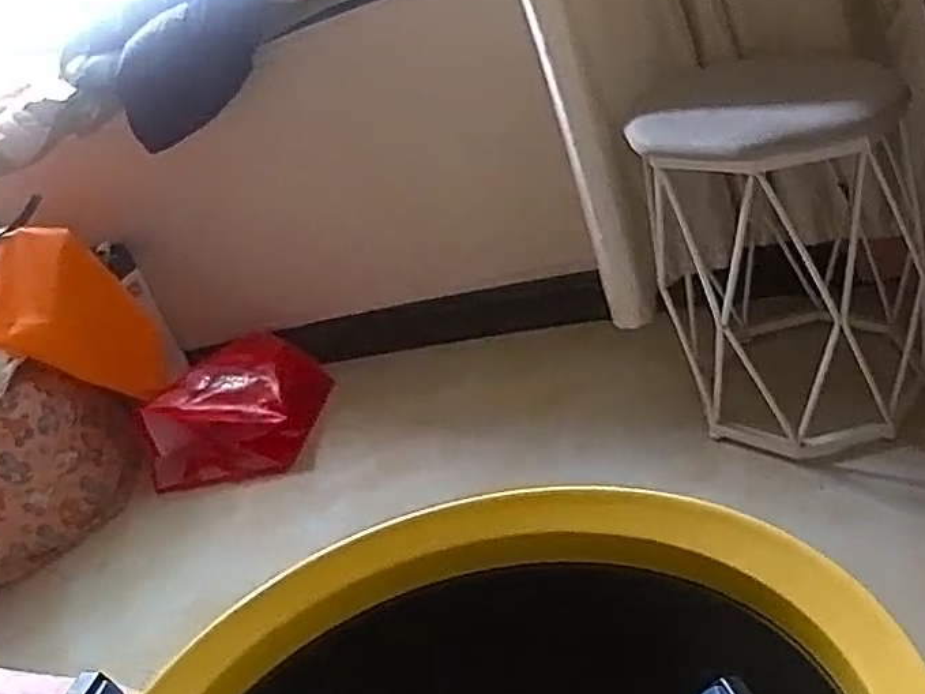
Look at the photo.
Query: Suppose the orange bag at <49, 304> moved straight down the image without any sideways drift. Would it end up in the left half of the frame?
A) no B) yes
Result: B
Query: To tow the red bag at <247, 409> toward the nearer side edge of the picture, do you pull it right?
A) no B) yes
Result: A
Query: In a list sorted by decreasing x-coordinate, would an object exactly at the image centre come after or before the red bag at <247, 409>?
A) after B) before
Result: B
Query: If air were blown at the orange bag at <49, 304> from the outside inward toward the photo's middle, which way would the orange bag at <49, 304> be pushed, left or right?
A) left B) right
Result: B
